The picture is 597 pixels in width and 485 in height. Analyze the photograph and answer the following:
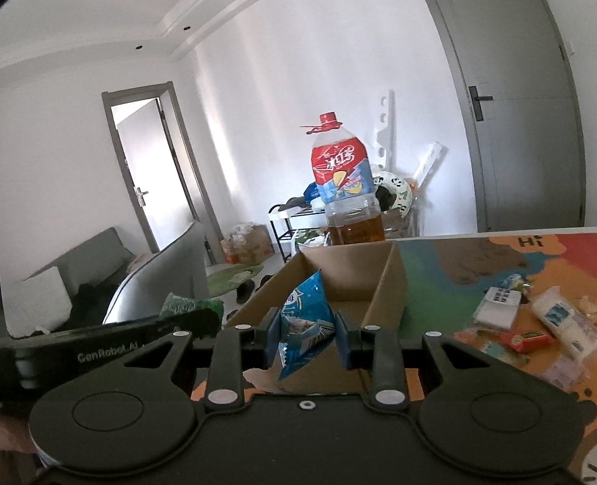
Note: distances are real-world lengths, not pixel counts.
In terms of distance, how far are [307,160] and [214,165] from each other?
1.079 meters

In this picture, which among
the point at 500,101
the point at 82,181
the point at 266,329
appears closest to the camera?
the point at 266,329

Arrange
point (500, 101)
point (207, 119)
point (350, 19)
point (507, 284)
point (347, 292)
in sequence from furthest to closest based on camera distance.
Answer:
point (207, 119)
point (350, 19)
point (500, 101)
point (347, 292)
point (507, 284)

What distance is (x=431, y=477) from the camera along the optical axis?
0.031 metres

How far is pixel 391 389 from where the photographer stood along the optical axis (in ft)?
0.193

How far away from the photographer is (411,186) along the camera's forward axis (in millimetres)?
1623

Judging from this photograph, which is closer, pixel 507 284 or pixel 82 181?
pixel 507 284

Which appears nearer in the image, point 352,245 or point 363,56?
point 352,245

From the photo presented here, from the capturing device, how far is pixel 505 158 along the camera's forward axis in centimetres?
140.9

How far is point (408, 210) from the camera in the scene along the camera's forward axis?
1.644m

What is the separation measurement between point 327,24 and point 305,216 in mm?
1557

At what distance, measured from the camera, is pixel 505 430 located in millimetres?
36

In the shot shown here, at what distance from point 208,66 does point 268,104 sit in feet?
2.761

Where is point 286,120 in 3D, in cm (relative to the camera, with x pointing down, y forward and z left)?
(-98.0, 213.7, 10.1)

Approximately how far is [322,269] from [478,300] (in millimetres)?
238

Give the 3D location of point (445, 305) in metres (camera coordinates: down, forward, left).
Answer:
(0.088, 0.356, -0.206)

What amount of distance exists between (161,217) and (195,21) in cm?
211.0

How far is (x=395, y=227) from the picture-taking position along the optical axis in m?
1.727

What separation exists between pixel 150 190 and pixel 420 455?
131.92 inches

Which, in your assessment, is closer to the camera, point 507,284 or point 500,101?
point 507,284

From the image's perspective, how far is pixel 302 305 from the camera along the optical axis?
0.448 ft

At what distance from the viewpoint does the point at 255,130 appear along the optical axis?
7.685 ft

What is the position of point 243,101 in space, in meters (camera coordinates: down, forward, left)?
(-1.243, 2.266, 0.492)
